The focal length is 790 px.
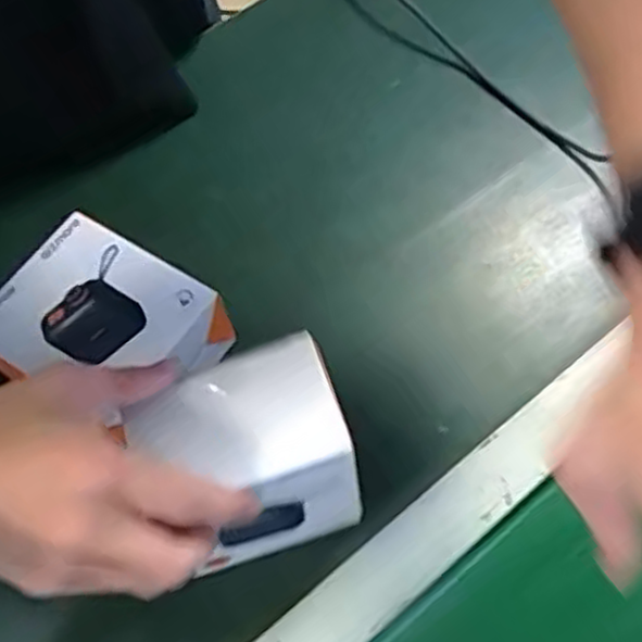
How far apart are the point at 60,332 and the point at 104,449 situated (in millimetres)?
149

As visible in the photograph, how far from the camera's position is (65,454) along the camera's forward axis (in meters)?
0.323

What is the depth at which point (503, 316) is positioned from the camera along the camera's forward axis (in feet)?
1.691

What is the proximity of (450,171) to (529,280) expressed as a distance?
10.2cm

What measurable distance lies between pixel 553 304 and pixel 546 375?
0.167 ft

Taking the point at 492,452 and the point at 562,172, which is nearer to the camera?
the point at 492,452

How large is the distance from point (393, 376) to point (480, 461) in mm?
82

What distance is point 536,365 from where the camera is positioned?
1.624 feet

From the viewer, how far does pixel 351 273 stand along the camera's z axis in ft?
1.800

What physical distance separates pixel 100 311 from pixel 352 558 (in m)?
0.202

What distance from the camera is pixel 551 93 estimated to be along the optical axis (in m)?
0.582

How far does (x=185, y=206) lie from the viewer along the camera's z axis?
0.579 m

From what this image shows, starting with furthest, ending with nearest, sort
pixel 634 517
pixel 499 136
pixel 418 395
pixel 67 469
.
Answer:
pixel 499 136 → pixel 418 395 → pixel 67 469 → pixel 634 517

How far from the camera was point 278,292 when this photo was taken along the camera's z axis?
1.772 ft

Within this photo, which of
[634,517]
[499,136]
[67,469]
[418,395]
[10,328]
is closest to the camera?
[634,517]

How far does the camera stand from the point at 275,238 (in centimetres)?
56.6

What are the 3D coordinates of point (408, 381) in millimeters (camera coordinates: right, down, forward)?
(57, 39, 510)

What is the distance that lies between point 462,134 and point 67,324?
30.9 cm

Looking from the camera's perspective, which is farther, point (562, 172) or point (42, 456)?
point (562, 172)

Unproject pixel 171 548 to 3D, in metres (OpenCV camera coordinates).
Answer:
(-0.061, 0.093, 0.330)

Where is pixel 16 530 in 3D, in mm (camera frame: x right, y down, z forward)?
(-117, 81, 312)

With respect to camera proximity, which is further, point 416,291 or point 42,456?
point 416,291

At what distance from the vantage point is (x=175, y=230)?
22.26 inches
